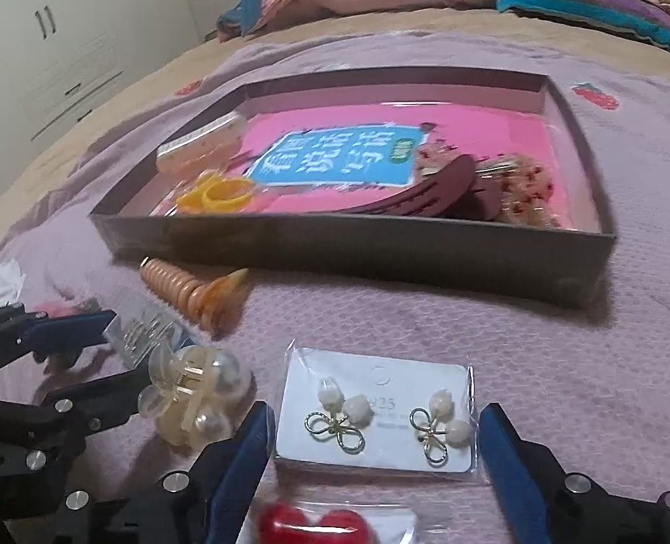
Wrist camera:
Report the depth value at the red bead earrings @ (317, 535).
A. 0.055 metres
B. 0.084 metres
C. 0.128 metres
B
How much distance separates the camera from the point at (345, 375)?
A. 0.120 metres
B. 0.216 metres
A
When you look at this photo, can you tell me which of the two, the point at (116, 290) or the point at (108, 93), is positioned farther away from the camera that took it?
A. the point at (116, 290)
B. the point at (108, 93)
B
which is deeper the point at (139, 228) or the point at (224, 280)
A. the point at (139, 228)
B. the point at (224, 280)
A
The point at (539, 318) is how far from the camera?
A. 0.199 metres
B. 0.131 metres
B
